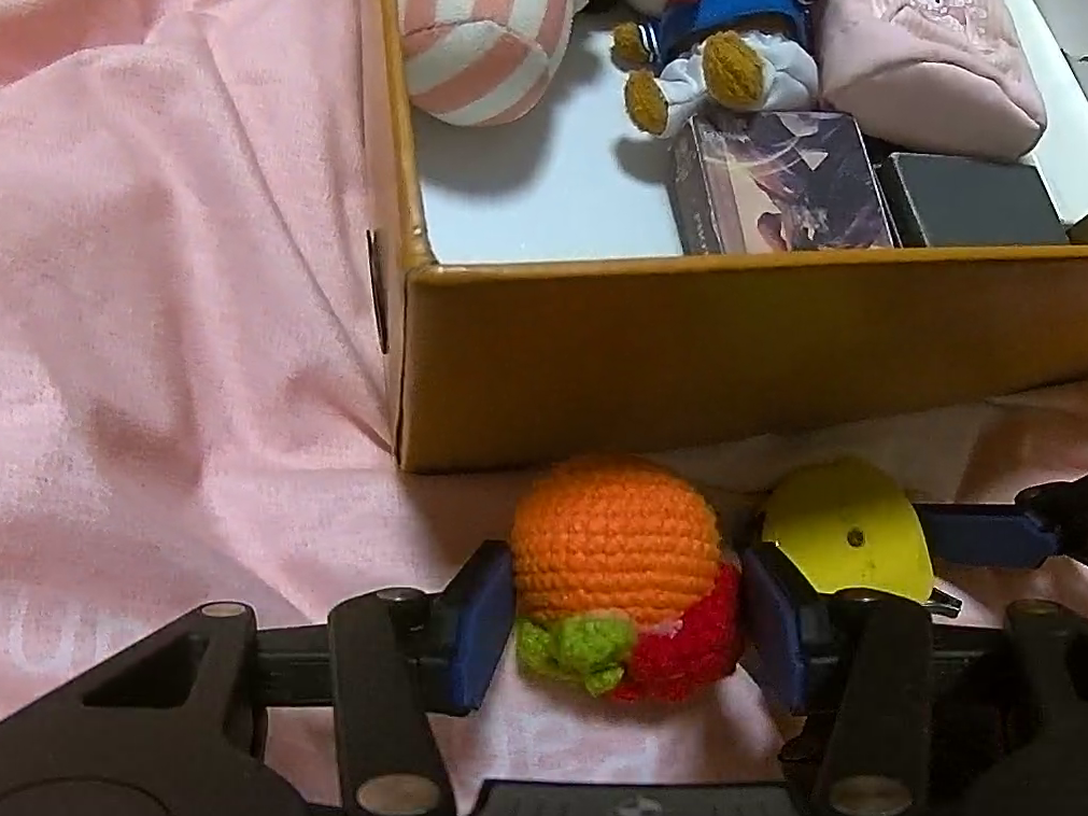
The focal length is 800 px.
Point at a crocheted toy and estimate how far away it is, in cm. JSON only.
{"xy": [625, 586], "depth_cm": 13.0}
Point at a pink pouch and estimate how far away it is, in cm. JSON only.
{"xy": [924, 61], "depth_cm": 22.0}
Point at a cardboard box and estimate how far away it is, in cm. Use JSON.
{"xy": [541, 314], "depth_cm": 11.0}
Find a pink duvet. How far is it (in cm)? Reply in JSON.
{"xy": [75, 348], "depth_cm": 13.0}
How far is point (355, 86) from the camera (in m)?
0.22
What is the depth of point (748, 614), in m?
0.13
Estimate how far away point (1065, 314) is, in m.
0.17
